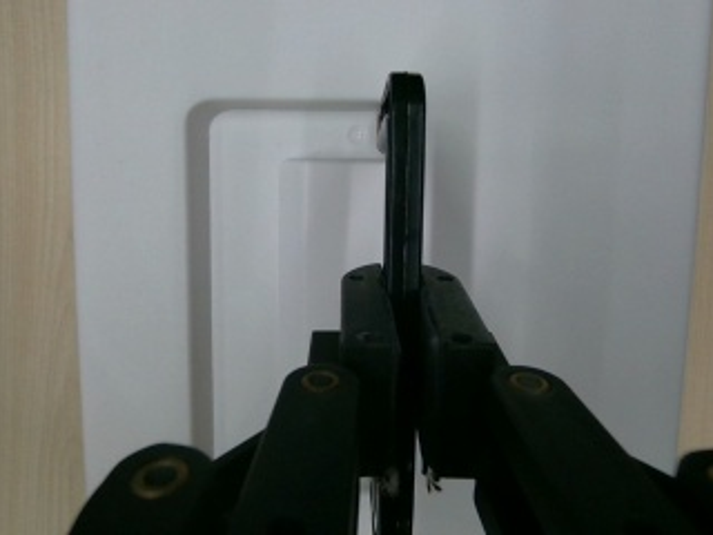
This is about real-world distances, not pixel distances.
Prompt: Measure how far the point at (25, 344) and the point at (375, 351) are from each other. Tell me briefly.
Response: ~29.1 cm

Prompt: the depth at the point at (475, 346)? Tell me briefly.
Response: The camera is 7.6 cm from the point at (475, 346).

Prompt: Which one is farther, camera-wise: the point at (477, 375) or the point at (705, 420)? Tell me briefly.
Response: I think the point at (705, 420).

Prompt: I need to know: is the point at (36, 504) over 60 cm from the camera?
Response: no

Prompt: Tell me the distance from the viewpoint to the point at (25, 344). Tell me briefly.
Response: 28.4 cm.

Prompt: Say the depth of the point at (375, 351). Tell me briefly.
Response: The depth is 7.6 cm.

